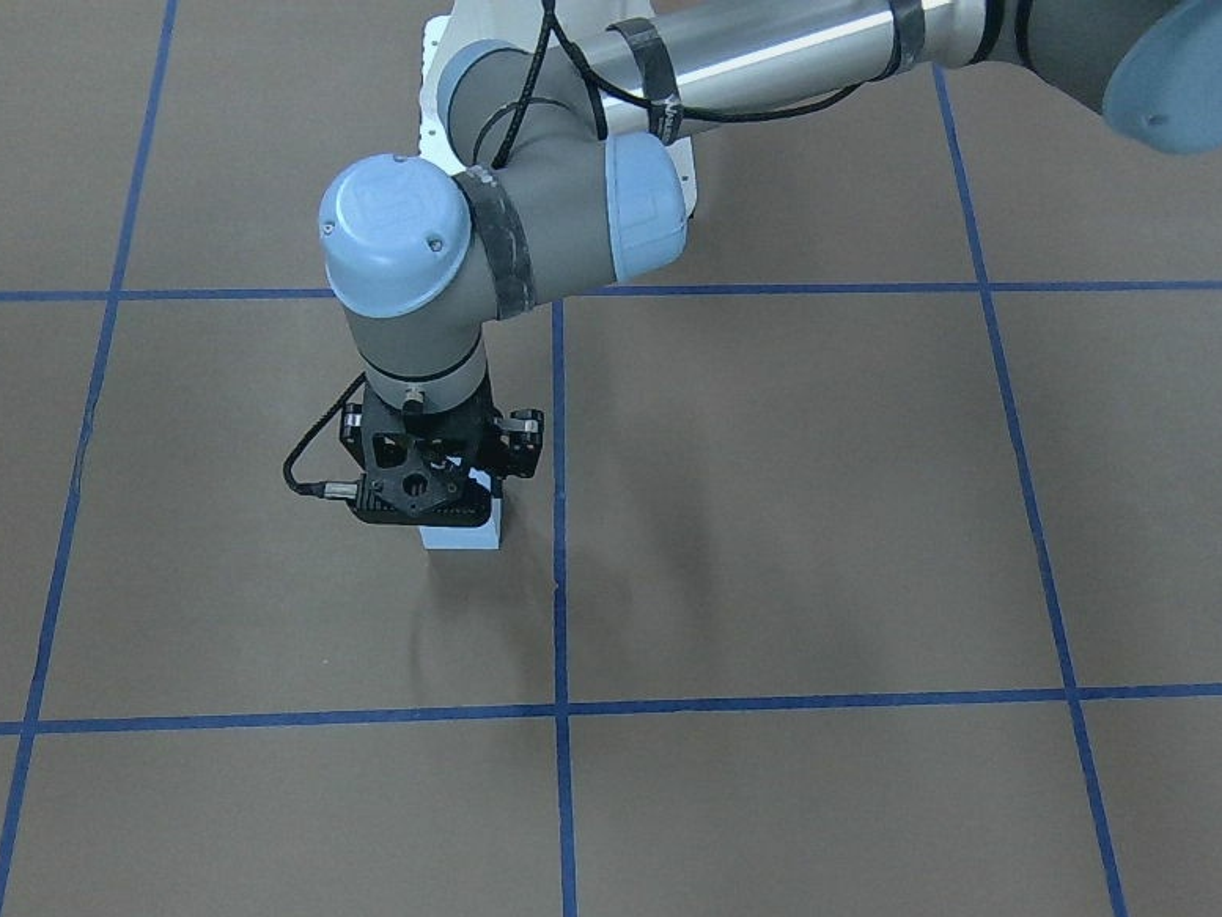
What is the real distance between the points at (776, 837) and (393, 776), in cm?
28.7
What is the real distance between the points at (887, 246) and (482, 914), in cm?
70.5
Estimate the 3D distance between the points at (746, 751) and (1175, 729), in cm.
34.0
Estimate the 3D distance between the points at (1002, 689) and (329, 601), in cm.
53.7
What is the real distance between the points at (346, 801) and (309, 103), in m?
0.705
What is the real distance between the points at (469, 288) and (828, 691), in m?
0.438
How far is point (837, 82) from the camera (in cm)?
72.0
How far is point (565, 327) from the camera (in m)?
0.981
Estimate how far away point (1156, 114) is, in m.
0.643
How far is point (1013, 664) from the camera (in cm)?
87.3
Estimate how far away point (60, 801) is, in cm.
78.7
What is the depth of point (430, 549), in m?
0.882
